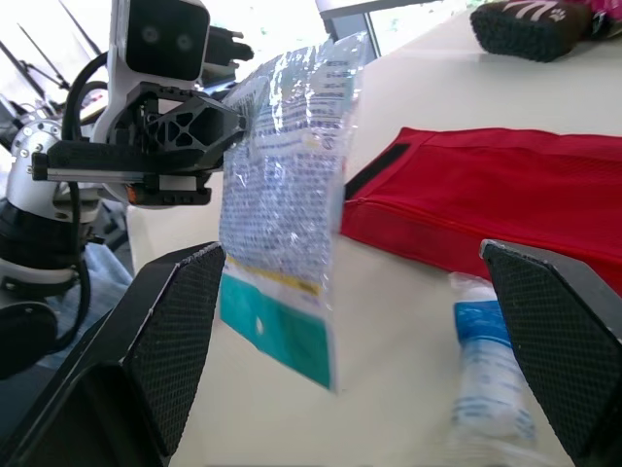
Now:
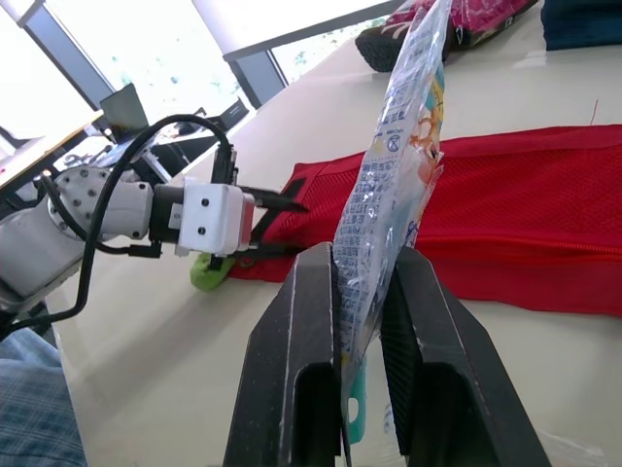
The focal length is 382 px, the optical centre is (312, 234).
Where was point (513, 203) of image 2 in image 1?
out of view
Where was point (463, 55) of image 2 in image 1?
[595, 47]
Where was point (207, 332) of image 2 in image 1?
hidden
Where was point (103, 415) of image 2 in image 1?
hidden
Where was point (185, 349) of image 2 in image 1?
hidden
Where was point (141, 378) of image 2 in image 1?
hidden
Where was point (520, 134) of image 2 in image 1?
out of view
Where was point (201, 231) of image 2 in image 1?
moved
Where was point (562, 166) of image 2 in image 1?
out of view
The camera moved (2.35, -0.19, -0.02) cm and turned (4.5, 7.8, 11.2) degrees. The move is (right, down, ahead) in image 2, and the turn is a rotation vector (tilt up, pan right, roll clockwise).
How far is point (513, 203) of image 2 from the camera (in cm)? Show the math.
In image 1: out of view, so can't triangulate
Depth by eye ≈ 27.4 cm
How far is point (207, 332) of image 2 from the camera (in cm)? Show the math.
In image 1: hidden, so can't triangulate
Depth by eye ≈ 34.4 cm
